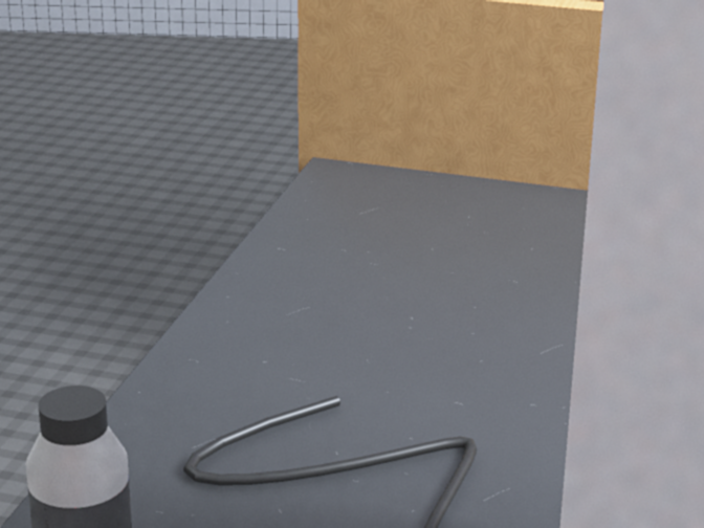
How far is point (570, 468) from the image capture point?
17.91 inches

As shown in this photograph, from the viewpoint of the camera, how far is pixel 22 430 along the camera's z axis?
2.284 m

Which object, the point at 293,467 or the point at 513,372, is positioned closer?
the point at 293,467

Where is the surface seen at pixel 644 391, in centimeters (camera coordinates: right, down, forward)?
(8.1, 3.5, 43.8)

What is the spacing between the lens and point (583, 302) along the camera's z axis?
0.431 m

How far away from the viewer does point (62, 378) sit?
241.7cm

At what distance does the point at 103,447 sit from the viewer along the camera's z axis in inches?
27.33

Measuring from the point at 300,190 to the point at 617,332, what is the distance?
28.99 inches

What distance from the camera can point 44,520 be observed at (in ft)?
2.293

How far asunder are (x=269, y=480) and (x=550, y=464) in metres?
0.149

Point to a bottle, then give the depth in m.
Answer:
[78,464], 0.688 m

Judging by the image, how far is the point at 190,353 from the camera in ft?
3.071

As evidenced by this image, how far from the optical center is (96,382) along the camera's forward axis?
2.407 metres

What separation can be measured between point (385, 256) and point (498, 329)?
12.2 cm

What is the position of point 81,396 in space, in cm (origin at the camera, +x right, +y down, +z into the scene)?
(-12.1, 5.9, 69.9)

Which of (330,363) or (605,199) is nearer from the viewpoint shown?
(605,199)

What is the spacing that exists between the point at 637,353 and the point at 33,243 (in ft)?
8.222

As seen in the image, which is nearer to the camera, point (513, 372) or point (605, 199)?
point (605, 199)
